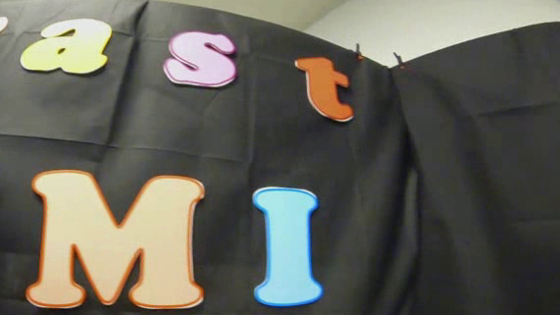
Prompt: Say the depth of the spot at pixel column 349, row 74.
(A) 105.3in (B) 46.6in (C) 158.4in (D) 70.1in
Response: B

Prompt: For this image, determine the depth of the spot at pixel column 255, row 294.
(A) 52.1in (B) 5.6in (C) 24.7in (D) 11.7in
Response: C

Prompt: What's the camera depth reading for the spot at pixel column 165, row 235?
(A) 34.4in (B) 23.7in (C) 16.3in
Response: B

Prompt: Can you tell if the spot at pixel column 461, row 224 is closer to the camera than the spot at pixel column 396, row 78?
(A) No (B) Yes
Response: B

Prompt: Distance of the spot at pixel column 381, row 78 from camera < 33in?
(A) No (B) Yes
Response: A

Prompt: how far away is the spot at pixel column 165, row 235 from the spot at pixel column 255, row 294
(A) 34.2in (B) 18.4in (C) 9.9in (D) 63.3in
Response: C

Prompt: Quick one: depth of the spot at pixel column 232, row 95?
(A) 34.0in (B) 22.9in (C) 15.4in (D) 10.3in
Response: A

